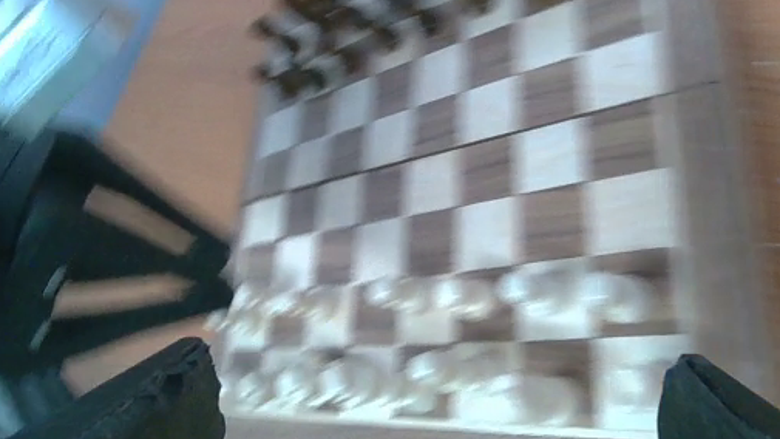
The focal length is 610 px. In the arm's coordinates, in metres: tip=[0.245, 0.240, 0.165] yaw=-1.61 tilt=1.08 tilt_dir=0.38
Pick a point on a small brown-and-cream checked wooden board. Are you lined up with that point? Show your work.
Small brown-and-cream checked wooden board: at (558, 130)
Going straight down, the gripper lands at: (695, 413)
Gap right in the picture ≈ -0.035 m
Gap up in the picture ≈ 0.111 m
Picture right, in the arm's axes = (cos(yaw), sin(yaw)) = (cos(-1.61), sin(-1.61)) = (-0.039, -0.999)
Picture up, in the arm's axes = (-sin(yaw), cos(yaw)) = (0.999, -0.039)
Move = gap right × picture right + gap up × picture up = -0.035 × (-0.039, -0.999) + 0.111 × (0.999, -0.039) = (0.112, 0.031) m
Target = tip + move = (0.245, 0.240) + (0.112, 0.031) = (0.357, 0.271) m
Distance to move = √(0.112² + 0.031²) = 0.116 m
Lined up (within 0.02 m)? 0.116 ≥ 0.02, so no
